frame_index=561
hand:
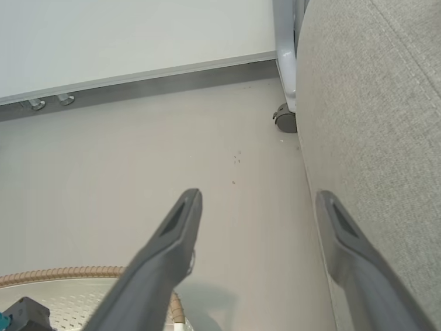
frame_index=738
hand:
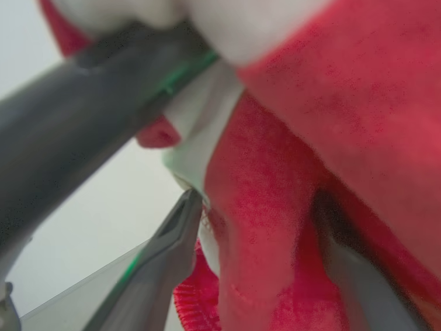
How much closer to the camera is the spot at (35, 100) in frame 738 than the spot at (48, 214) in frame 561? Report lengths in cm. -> 53.1
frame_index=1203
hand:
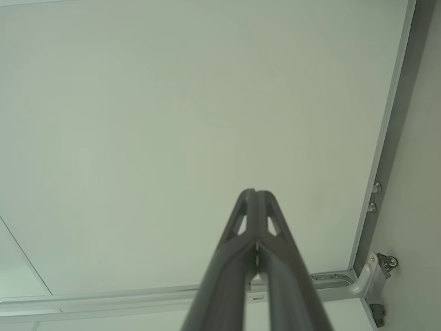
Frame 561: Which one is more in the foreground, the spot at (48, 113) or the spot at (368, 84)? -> spot at (368, 84)
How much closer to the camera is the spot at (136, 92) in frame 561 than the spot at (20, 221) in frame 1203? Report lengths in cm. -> 14.6
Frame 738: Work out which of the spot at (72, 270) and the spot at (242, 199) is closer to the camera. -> spot at (242, 199)
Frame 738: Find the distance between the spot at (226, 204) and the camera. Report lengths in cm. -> 8.0
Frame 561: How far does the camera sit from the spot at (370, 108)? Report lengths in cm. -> 17.8
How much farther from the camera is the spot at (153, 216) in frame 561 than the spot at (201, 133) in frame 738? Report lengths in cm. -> 45.4
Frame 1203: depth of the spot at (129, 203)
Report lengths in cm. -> 91.0
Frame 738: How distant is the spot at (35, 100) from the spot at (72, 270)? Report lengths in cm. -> 72.9
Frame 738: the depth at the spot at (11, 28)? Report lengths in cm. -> 54.6
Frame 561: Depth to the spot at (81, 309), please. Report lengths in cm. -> 36.8
